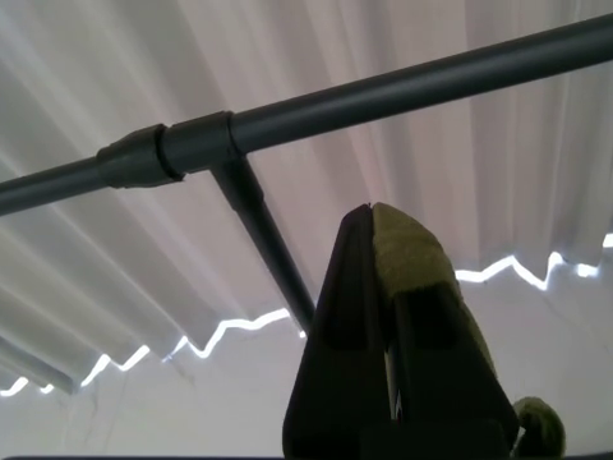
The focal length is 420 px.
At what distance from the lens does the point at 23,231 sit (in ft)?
3.713

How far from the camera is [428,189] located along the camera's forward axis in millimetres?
1110

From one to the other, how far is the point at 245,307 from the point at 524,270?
0.940m

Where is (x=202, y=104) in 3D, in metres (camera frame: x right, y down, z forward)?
(-0.222, -0.271, 0.917)

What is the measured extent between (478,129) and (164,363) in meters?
1.289

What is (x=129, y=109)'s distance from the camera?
35.85 inches

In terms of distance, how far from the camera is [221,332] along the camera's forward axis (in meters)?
1.523

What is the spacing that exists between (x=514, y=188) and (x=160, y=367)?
1.310m

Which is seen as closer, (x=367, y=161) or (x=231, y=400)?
(x=367, y=161)

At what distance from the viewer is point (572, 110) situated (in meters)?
0.918

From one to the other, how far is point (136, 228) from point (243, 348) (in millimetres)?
557

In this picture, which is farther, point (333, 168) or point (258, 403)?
point (258, 403)

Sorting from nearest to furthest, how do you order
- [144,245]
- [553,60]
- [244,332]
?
[553,60]
[144,245]
[244,332]

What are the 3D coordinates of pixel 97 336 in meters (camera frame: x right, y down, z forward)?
(-0.716, 0.368, 1.483)

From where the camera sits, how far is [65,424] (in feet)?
4.860

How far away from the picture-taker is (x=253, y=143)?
0.231 m

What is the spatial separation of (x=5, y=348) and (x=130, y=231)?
678 mm

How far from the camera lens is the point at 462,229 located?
3.955 feet

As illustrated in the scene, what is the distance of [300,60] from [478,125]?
44.4cm

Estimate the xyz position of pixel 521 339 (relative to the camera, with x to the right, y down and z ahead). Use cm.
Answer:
(63.7, 32.4, 118.0)

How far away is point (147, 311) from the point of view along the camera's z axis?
140.5 cm

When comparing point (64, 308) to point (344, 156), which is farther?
point (64, 308)

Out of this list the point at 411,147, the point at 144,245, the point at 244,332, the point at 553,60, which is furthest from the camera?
the point at 244,332
